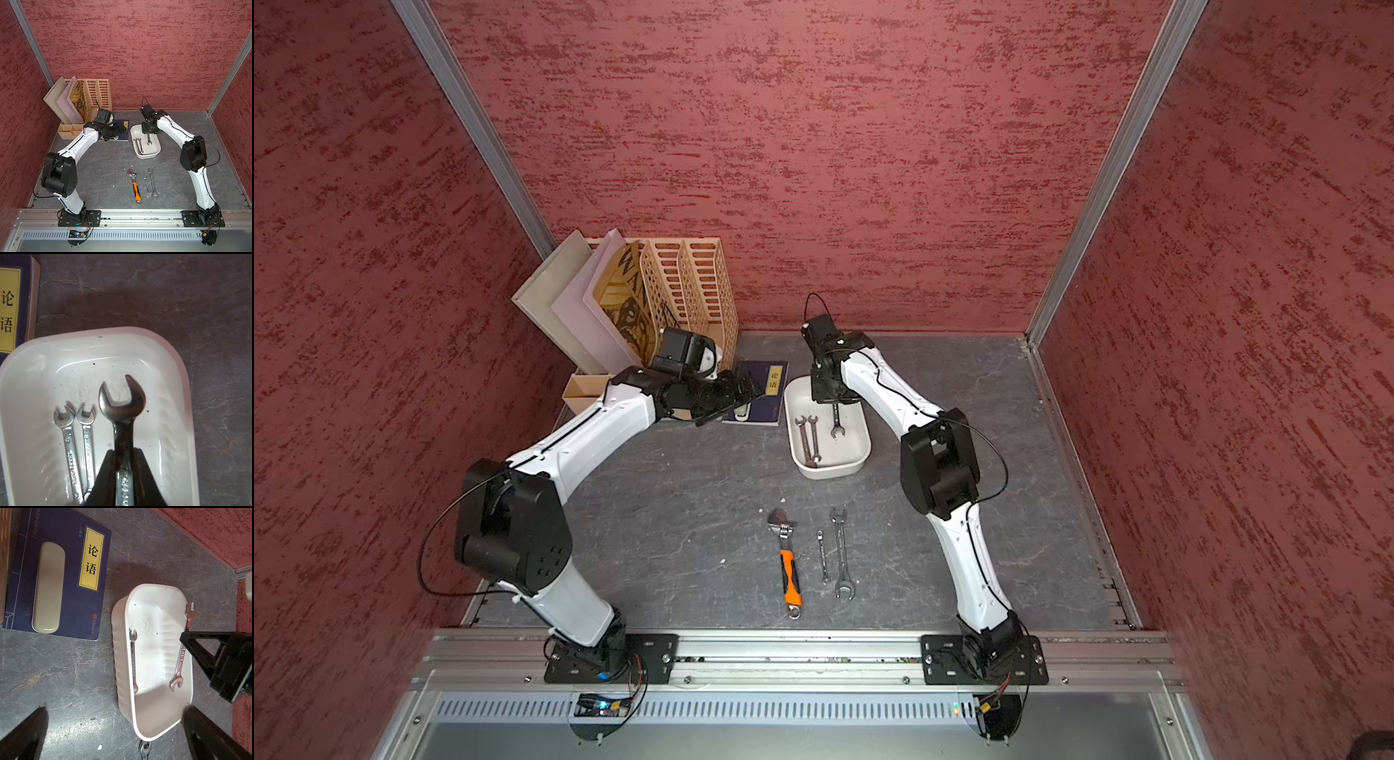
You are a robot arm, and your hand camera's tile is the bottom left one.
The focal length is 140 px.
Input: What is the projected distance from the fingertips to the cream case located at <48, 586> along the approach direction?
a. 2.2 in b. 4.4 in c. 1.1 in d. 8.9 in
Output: b
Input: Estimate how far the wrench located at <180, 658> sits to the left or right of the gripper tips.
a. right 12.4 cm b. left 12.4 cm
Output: a
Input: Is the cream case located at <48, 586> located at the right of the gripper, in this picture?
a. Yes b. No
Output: b
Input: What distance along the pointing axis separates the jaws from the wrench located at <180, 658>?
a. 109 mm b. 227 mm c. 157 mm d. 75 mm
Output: c
